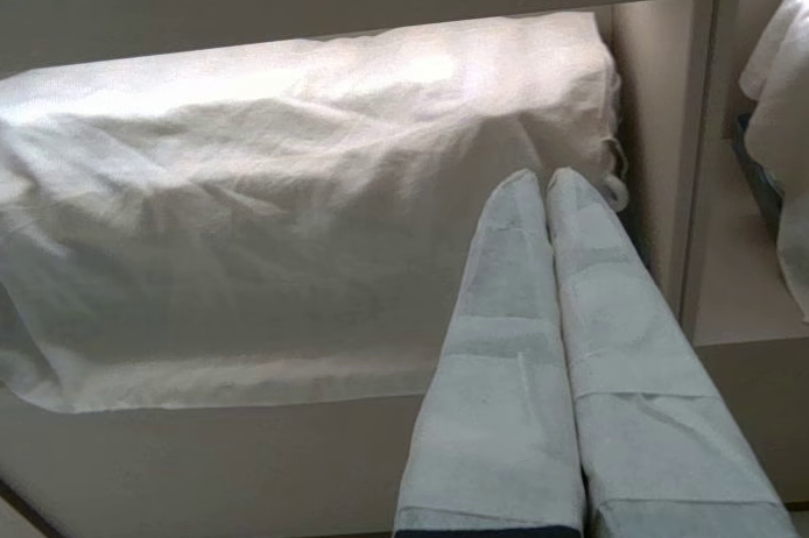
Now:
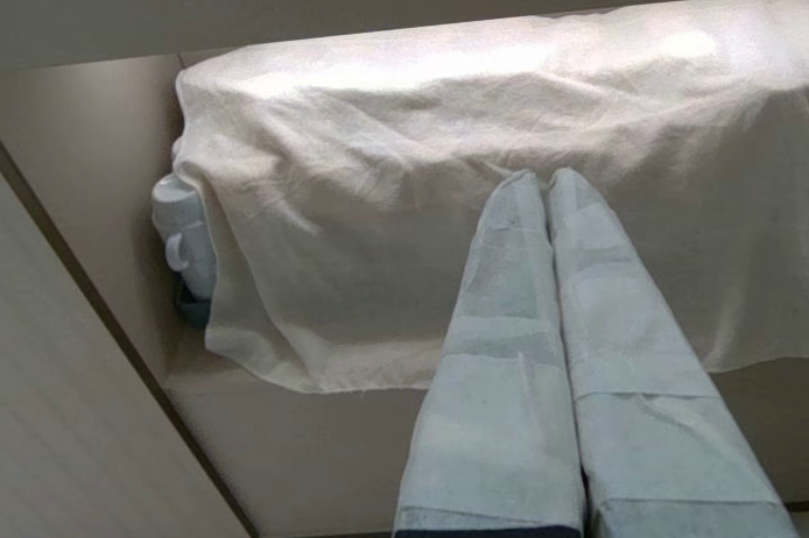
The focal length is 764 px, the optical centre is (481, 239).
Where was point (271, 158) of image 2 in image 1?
[23, 184]
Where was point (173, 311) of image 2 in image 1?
out of view
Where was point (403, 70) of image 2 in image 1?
[157, 96]
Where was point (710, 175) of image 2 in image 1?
[434, 199]
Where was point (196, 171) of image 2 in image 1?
out of view
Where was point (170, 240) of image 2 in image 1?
out of view
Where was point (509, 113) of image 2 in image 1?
[251, 138]
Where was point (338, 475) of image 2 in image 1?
[129, 491]
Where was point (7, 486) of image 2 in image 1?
out of view
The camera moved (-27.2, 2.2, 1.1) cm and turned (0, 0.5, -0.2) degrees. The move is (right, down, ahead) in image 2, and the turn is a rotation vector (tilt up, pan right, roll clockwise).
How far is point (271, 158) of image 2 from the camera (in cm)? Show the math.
Same point in image 1: (23, 184)
Lens distortion: small
Corrected for the turn = (23, 184) rotated by (0, -0.5, 0.2) degrees = (14, 182)
Parallax in x = 14 − 271 = -257 px
Pixels from centre = 14 − 481 = -467 px
Depth = (focal length × move right − pixels from centre × move ahead) / parallax = (764 × (-27.2) − (-467) × 1.1) / (-257) = (-20780.8 − (-513.7)) / (-257) = -20267.1 / (-257) = 78.9 cm
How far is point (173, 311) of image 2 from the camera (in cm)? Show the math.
Same point in image 1: out of view, so can't triangulate
Depth ≈ 83.1 cm
